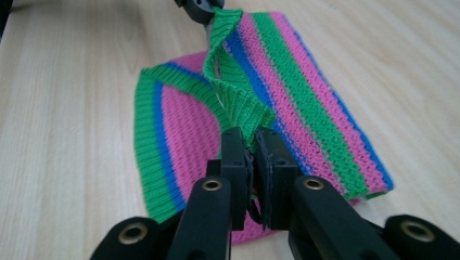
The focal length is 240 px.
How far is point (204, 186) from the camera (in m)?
0.07
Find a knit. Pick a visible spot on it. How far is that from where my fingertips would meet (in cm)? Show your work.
Where the fingertips would meet: at (248, 143), depth ≈ 11.2 cm
Knit: at (251, 83), depth ≈ 18.4 cm
Forward = object depth - fingertip depth = 18.4 - 11.2 = 7.2 cm
Right of the fingertips ≈ 0.8 cm
Down from the fingertips ≈ -4.2 cm
Distance = √(forward² + right² + down²) = √(7.2² + 0.8² + (-4.2)²) = 8.4 cm
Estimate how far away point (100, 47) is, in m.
0.24
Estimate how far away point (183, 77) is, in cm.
20.5
